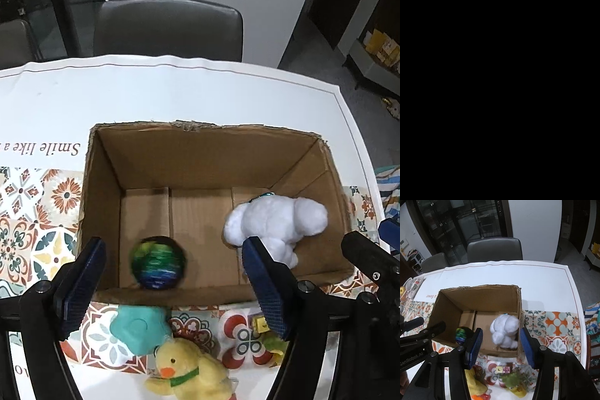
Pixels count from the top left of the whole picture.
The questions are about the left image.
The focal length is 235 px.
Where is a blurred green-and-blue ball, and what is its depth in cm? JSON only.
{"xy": [158, 262], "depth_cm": 23.6}
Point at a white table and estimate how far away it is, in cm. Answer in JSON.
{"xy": [176, 93], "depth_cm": 43.5}
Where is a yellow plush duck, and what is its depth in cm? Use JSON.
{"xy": [195, 374], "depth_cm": 17.6}
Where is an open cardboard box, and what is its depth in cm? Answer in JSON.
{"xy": [203, 145], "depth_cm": 23.2}
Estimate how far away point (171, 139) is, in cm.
22.0
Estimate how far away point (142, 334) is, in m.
0.230
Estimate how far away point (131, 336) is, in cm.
22.9
